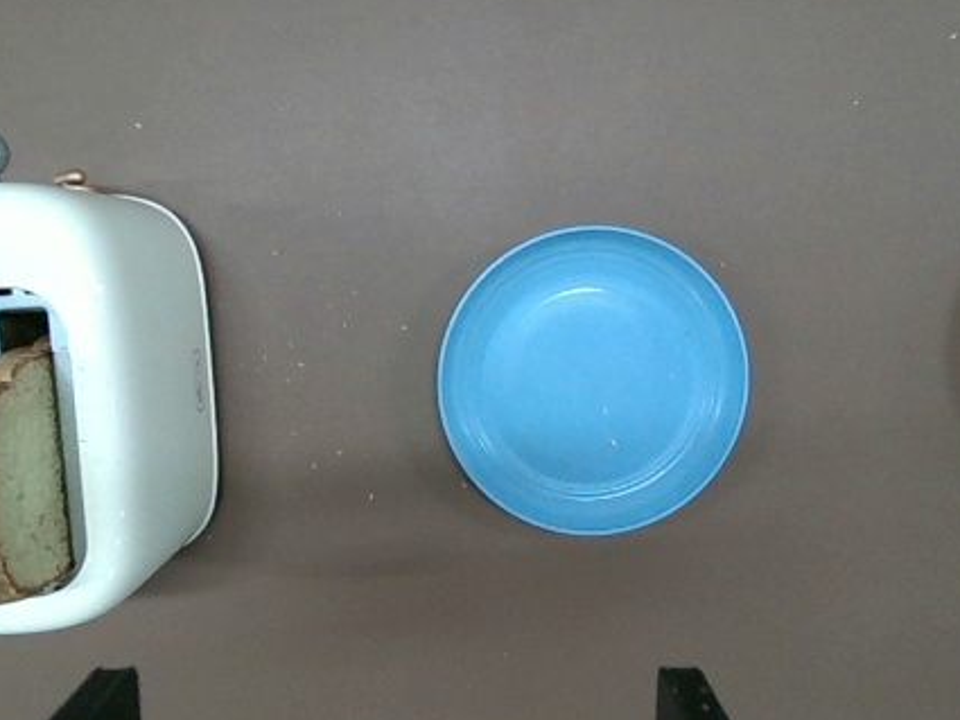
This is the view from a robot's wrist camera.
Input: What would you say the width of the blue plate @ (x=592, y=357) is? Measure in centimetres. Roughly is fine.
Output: Around 20cm across.
